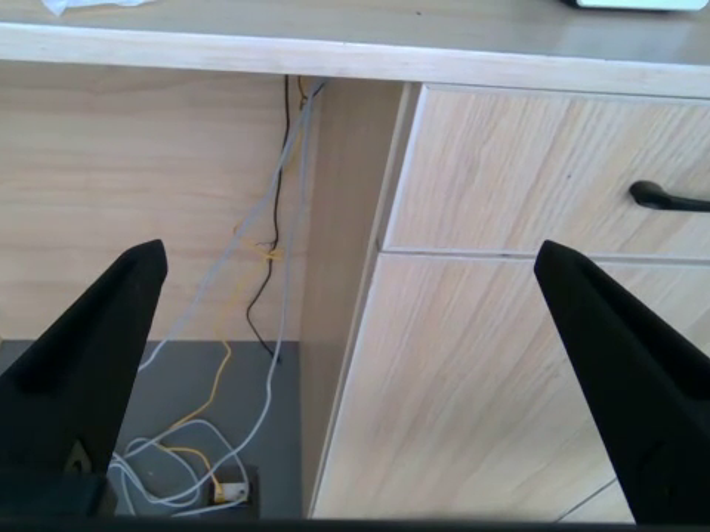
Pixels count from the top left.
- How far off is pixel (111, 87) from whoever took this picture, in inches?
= 28.5
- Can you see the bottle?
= no
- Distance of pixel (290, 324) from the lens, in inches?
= 45.6
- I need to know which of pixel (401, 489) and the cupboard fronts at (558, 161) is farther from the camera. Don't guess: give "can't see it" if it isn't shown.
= pixel (401, 489)
